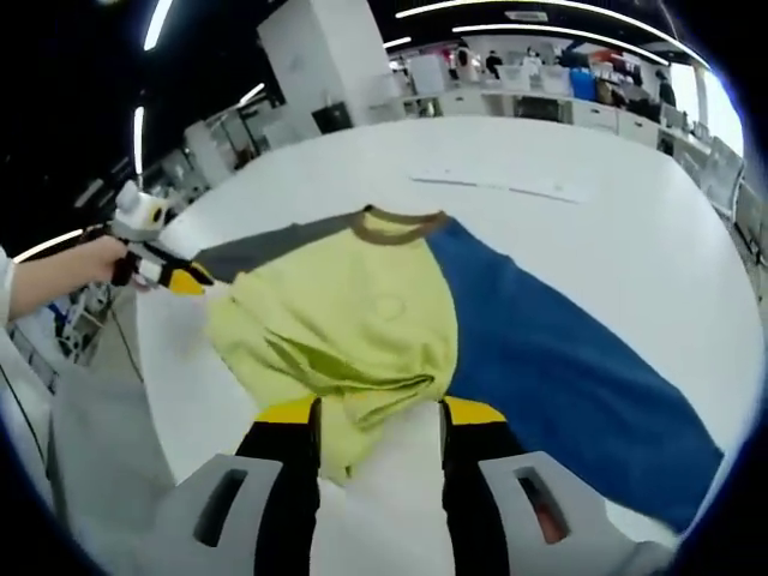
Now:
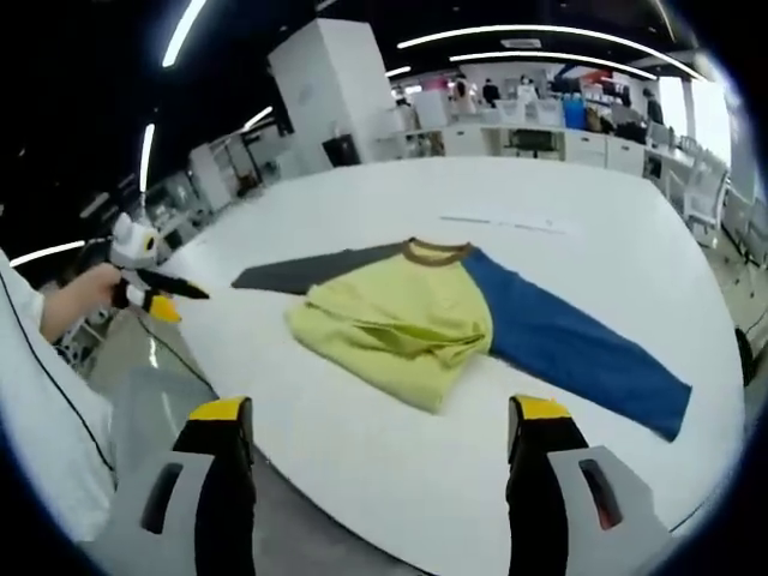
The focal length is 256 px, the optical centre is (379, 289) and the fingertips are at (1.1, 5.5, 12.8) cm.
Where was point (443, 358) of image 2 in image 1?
[354, 413]
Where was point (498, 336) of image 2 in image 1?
[464, 369]
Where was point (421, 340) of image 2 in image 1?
[326, 376]
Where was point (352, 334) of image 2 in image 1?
[255, 347]
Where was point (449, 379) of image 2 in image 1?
[362, 445]
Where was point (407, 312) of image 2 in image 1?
[332, 320]
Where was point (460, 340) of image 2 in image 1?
[389, 383]
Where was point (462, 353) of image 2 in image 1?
[388, 408]
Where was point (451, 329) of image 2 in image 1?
[389, 352]
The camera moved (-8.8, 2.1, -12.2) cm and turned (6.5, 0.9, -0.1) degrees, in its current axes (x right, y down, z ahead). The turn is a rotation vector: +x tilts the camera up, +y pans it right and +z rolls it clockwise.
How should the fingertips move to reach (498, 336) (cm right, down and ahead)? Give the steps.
Match in image 1: (464, 369)
Lens distortion: small
Corrected for the turn = (464, 369) rotated by (-6.5, -0.9, 0.1) degrees = (463, 402)
Disparity in y = 402 - 336 = 66 px
Pixels from centre = 402 - 289 = 113 px
Depth = (focal length * move down - pixels from centre * move ahead) / disparity = (256 * 2.1 - 113 * (-12.2)) / 66 = (537.6 - (-1378.6)) / 66 = 1916.2 / 66 = 29.0 cm
Right of the camera: about 14.8 cm
Down from the camera: about 5.9 cm
Offset = (right, down, depth) - fingertips = (14.8, 5.9, 29.0) - (1.1, 5.5, 12.8) = (13.7, 0.4, 16.2) cm
Is that point where the fingertips would close? no
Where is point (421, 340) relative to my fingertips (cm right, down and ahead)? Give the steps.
Match in image 1: (326, 376)
Lens distortion: small
Corrected for the turn = (326, 376) rotated by (-6.5, -0.9, 0.1) degrees = (319, 410)
Disparity in x = 319 - 421 = -102 px
Pixels from centre = 319 - 379 = -60 px
Depth = (focal length * move right - pixels from centre * move ahead) / disparity = (256 * (-8.8) - (-60) * (-12.2)) / (-102) = (-2252.8 - 732) / (-102) = -2984.8 / (-102) = 29.3 cm
Right of the camera = (x - centre x) * depth / focal length = (421 - 379) * 29.3 / 256 = 4.8 cm
Down from the camera = (y - centre y) * depth / focal length = (340 - 289) * 29.3 / 256 = 5.8 cm
Offset = (right, down, depth) - fingertips = (4.8, 5.8, 29.3) - (1.1, 5.5, 12.8) = (3.7, 0.3, 16.5) cm
Is that point where the fingertips would close? no
